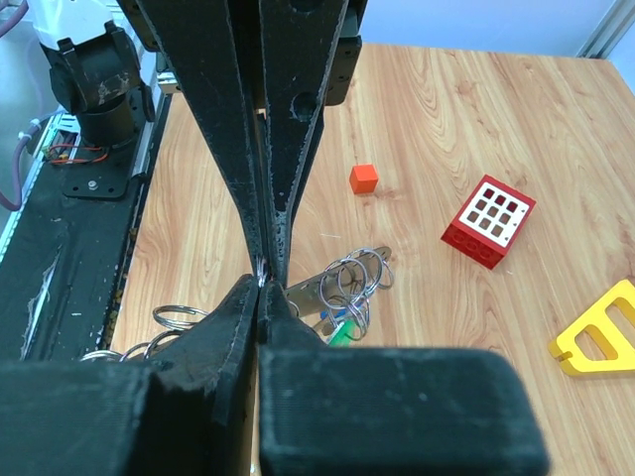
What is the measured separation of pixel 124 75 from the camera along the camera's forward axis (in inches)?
16.58

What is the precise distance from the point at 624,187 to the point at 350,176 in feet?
1.190

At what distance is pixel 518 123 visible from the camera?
25.01 inches

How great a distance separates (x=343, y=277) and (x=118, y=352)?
229 mm

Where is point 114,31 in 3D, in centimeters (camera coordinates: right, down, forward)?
(-19.9, -20.3, 39.7)

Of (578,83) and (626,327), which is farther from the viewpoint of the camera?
(578,83)

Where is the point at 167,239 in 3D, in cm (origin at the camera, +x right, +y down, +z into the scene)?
(-16.4, 0.2, 45.0)

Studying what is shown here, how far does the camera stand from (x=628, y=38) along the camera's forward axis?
0.744 m

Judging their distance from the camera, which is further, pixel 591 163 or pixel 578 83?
pixel 578 83

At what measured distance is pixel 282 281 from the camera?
0.544ft

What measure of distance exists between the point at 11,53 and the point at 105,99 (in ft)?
1.012

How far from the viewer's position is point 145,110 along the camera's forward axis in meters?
0.504

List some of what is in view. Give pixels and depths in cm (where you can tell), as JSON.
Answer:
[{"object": "keyring", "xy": [328, 285]}, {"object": "orange block", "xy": [363, 178], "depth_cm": 50.5}]

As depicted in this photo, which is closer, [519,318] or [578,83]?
[519,318]

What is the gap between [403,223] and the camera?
0.505 metres

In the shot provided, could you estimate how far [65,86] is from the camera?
39.7 cm

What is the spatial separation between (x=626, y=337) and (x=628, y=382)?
48 mm

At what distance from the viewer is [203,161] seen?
1.698 ft
